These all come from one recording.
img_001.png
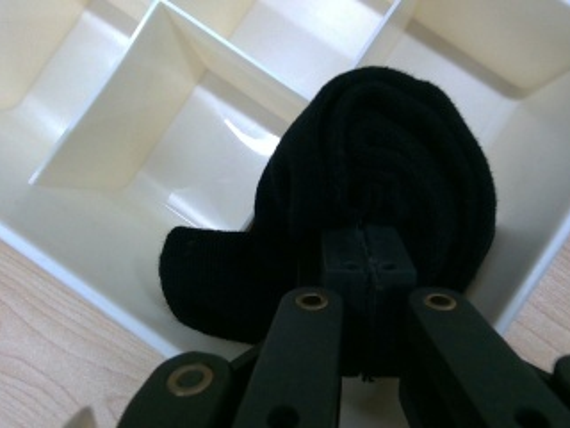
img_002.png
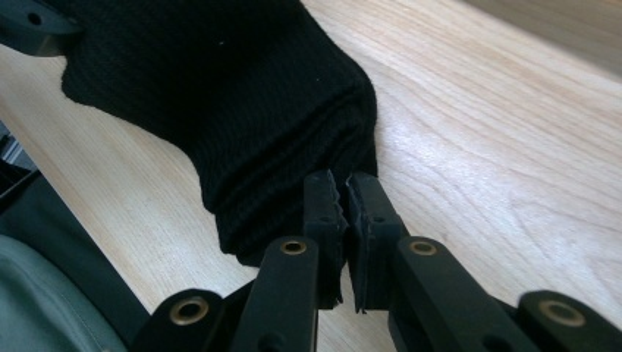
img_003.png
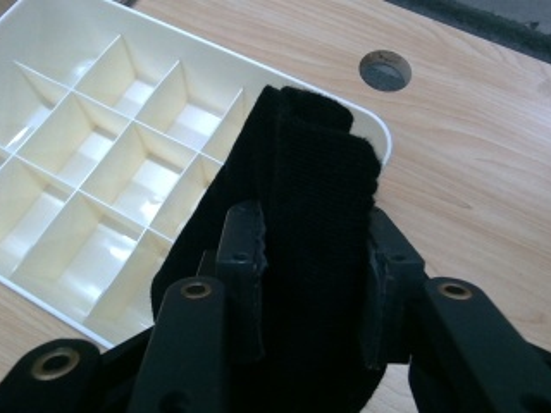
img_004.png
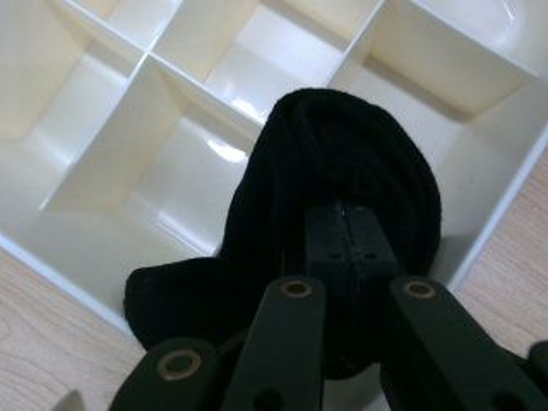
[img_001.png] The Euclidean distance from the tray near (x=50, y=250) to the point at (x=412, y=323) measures 7.6 centimetres.
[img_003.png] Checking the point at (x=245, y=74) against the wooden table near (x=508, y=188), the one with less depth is the point at (x=245, y=74).
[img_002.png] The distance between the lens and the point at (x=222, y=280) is 14.0 centimetres.
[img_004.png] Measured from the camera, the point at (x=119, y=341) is 17.6 centimetres away.
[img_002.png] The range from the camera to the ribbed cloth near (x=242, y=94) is 11.0 centimetres.
